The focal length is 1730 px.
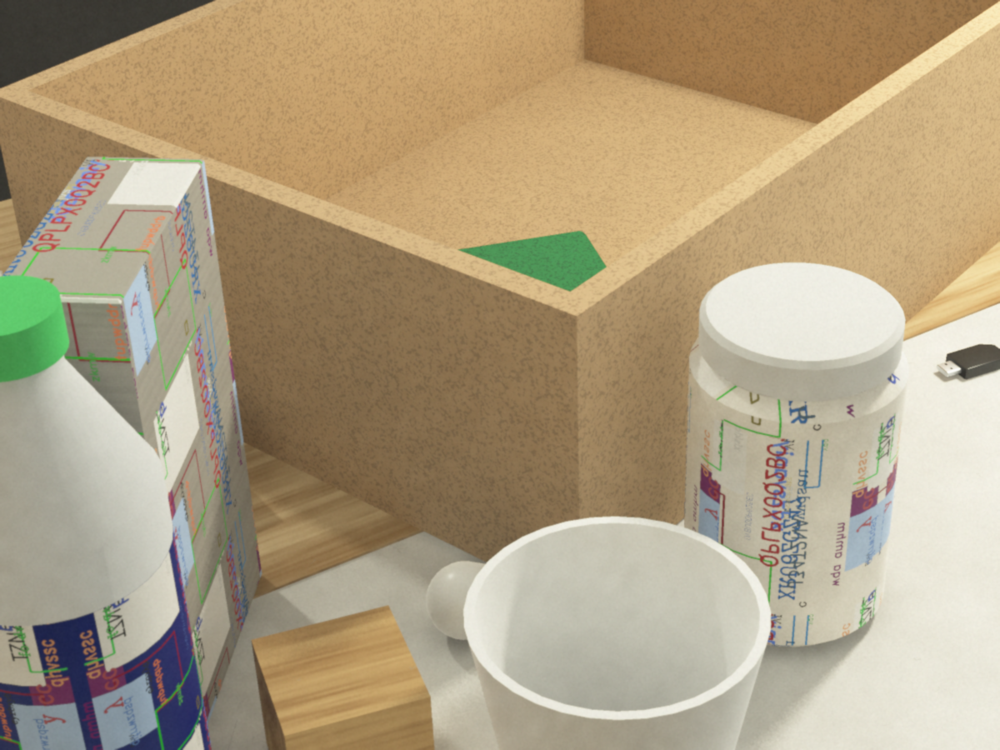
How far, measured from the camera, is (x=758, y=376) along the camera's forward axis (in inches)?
20.88

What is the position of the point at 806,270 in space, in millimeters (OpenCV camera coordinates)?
(101, -35, 570)

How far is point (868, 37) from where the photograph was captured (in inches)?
34.74

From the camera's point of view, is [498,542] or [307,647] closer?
[307,647]

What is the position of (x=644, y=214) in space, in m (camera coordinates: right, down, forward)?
(0.071, -0.079, 0.846)

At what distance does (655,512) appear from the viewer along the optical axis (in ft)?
2.062

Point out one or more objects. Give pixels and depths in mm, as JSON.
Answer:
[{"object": "plug", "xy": [972, 361], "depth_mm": 724}, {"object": "jar", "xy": [799, 439], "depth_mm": 534}]

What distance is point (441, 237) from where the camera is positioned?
0.833 meters

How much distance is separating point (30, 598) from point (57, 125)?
297 mm

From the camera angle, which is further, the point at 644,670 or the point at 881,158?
the point at 881,158

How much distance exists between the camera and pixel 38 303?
426mm

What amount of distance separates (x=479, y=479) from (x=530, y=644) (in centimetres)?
9.6

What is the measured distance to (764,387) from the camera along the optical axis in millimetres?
531

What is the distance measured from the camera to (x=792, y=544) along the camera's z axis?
21.92 inches

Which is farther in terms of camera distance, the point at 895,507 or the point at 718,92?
the point at 718,92

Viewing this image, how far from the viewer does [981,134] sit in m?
0.756

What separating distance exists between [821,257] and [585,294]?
152 mm

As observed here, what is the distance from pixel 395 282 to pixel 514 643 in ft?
0.455
